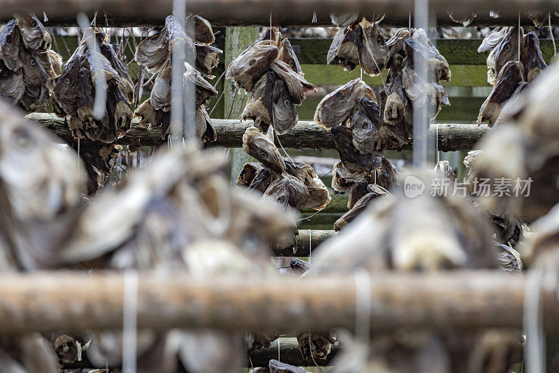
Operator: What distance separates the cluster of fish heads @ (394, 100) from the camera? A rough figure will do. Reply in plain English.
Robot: Somewhere near 10 feet.
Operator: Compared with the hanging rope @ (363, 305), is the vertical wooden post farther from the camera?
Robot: Yep.
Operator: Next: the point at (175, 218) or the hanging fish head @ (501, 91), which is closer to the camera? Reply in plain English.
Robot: That's the point at (175, 218).
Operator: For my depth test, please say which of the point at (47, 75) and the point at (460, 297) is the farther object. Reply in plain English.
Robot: That would be the point at (47, 75).
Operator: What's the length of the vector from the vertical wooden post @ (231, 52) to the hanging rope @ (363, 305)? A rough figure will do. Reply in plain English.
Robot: My estimate is 8 feet.
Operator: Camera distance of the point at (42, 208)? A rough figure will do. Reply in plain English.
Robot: About 6 feet.
